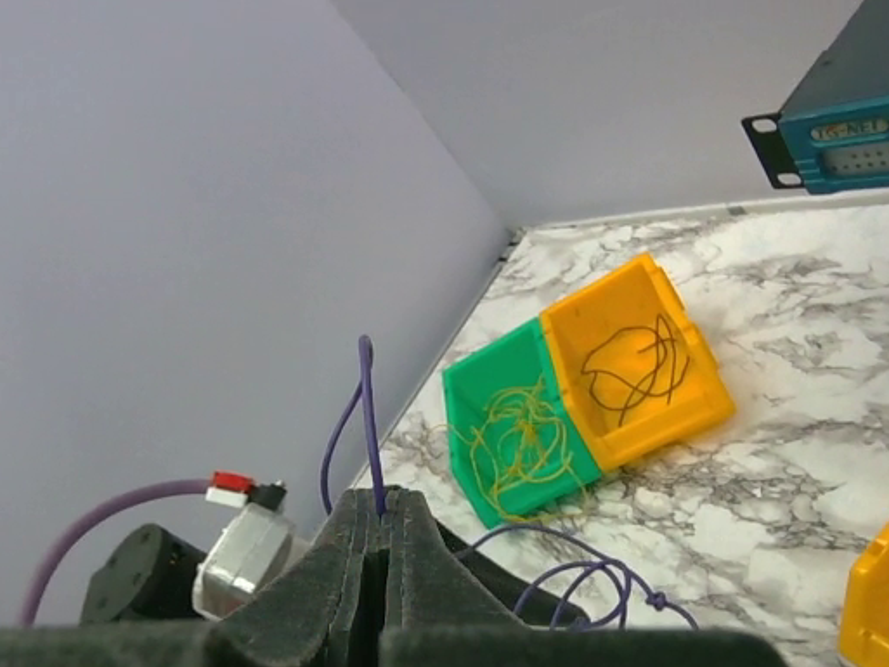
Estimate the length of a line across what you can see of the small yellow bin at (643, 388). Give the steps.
Actual span ≈ 12.2 cm
Opposite edges: (562, 398), (697, 330)
Apparent span = √((697 − 562)² + (398 − 330)²) = 151 px
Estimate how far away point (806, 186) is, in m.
0.309
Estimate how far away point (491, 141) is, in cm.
87.7
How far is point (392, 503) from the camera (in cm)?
13.0
